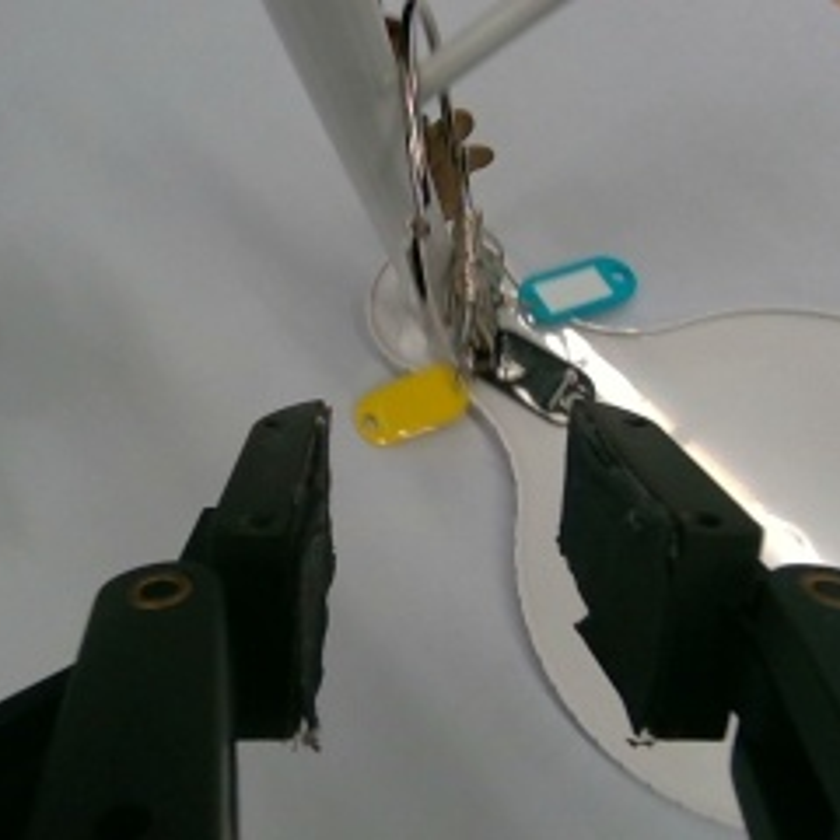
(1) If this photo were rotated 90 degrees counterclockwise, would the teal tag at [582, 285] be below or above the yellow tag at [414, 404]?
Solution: above
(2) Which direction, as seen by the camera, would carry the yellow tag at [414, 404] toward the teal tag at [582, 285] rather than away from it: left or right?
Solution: right
